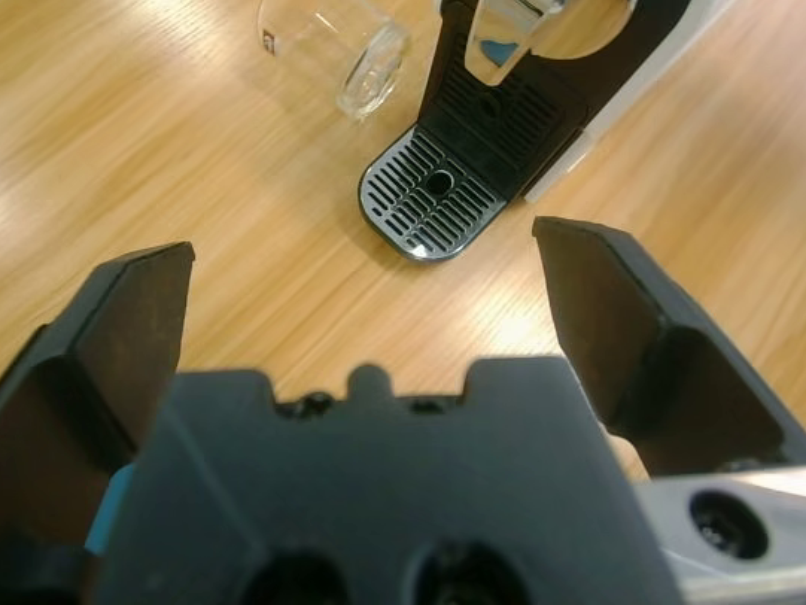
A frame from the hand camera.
Prompt: Find the true width of the drip tray at (x=425, y=201). [inches] Digits only.
Response: 3.2

Prompt: I'd like the distance from the camera to the drip tray at (x=425, y=201). [inches] Digits only.
Response: 11.4

